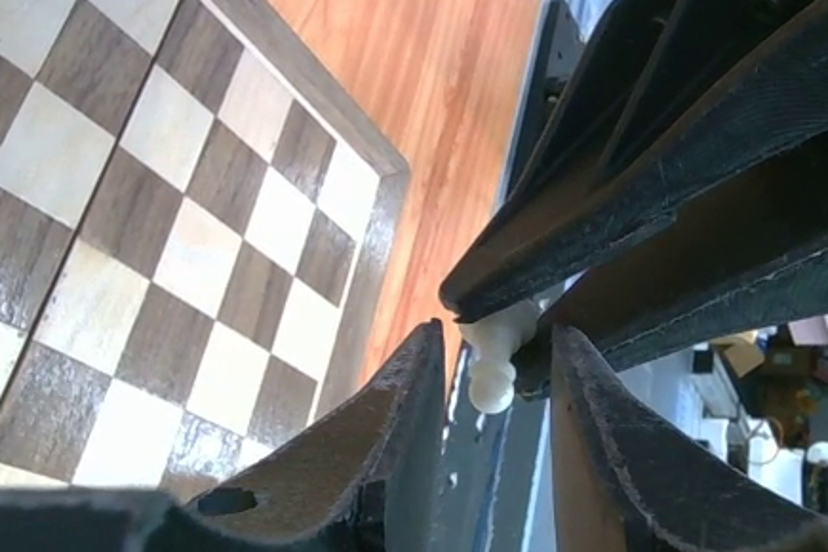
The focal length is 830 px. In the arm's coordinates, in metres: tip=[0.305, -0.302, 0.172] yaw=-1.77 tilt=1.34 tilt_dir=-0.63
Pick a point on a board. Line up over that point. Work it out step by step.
Board: pixel (33, 290)
Spot straight below the gripper: (33, 351)
Error right in the picture ≈ -0.002 m
Error up in the picture ≈ 0.016 m
Picture right, in the arm's axes = (cos(yaw), sin(yaw)) = (cos(-1.77), sin(-1.77)) = (-0.198, -0.980)
Picture up, in the arm's axes = (-sin(yaw), cos(yaw)) = (0.980, -0.198)
Move = error right * picture right + error up * picture up = -0.002 * (-0.198, -0.980) + 0.016 * (0.980, -0.198) = (0.016, -0.001) m
New position = tip + move = (0.305, -0.302) + (0.016, -0.001) = (0.321, -0.303) m
Length of the move = sqrt(0.016^2 + (-0.001)^2) = 0.016 m
Lined up before moving (within 0.02 m)? 0.016 < 0.02, so yes
